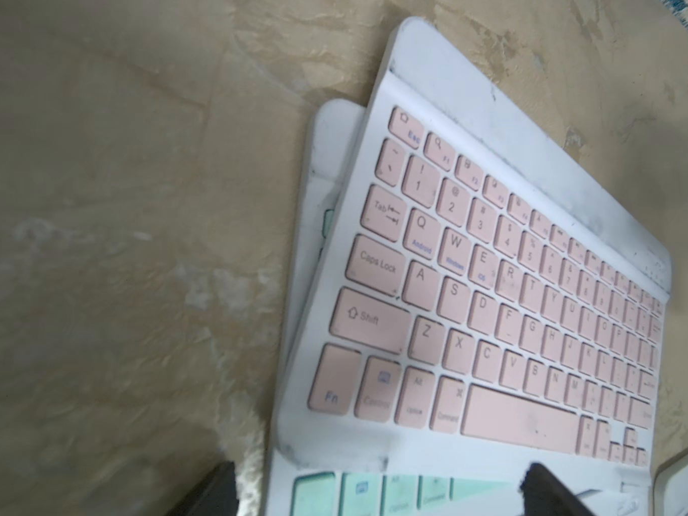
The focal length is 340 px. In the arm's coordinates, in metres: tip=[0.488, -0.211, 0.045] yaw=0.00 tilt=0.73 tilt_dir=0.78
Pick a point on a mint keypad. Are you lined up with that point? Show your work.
Mint keypad: at (362, 501)
Going straight down, the gripper lands at: (365, 435)
Offset right in the picture ≈ 0.002 m
Offset up in the picture ≈ -0.022 m
Picture right, in the arm's axes = (cos(yaw), sin(yaw)) = (cos(0.00), sin(0.00)) = (1.000, 0.000)
Picture up, in the arm's axes = (-sin(yaw), cos(yaw)) = (0.000, 1.000)
Move = offset right · picture right + offset up · picture up = 0.002 · (1.000, 0.000) + (-0.022) · (0.000, 1.000) = (0.002, -0.022) m
Target = tip + move = (0.488, -0.211) + (0.002, -0.022) = (0.490, -0.233) m
Length of the move = √(0.002² + (-0.022)²) = 0.022 m
Lined up (within 0.02 m)? 0.022 ≥ 0.02, so no
